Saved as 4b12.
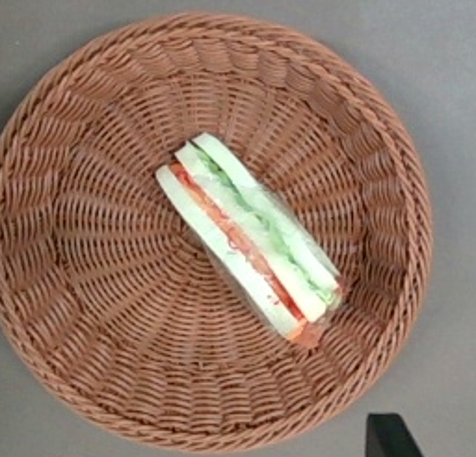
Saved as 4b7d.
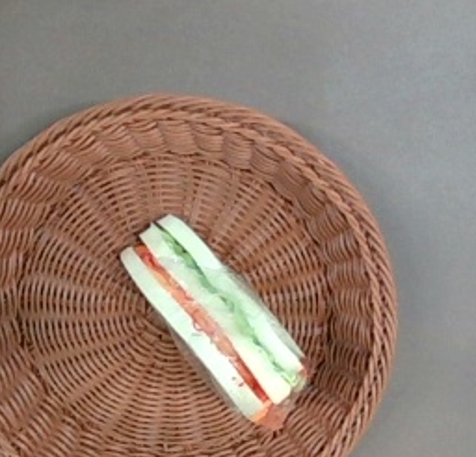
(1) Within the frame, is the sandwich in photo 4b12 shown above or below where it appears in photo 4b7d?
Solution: Above
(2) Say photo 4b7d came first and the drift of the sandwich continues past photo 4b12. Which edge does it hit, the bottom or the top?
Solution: The top
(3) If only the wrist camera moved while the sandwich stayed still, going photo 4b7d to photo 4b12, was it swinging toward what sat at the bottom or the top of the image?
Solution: The bottom
